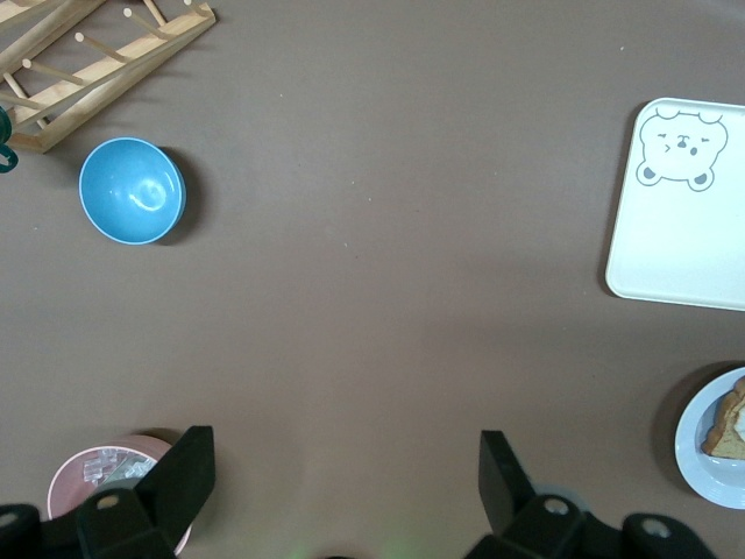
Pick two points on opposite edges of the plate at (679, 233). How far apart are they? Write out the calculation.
Physical span ≈ 26.9 cm
Edges: (674, 302), (695, 101)
Apparent span = √((695 − 674)² + (302 − 101)²) = 202 px
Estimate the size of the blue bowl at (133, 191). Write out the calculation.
Physical span ≈ 13.3 cm
Edges: (95, 226), (165, 156)
Apparent span = √((165 − 95)² + (226 − 156)²) = 99 px
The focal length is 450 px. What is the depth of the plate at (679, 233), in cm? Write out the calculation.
Depth = focal length × physical span ÷ apparent span = 450 × 26.9 ÷ 202 = 59.9 cm
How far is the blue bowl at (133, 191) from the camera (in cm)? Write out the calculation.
Depth = focal length × physical span ÷ apparent span = 450 × 13.3 ÷ 99 = 60.5 cm
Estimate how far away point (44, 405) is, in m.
0.685
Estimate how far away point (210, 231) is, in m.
0.634
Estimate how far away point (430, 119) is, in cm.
60.2
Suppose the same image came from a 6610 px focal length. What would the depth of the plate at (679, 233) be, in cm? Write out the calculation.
Depth = focal length × physical span ÷ apparent span = 6610 × 26.9 ÷ 202 = 880.2 cm
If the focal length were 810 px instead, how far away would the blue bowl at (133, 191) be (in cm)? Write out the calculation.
Depth = focal length × physical span ÷ apparent span = 810 × 13.3 ÷ 99 = 108.8 cm
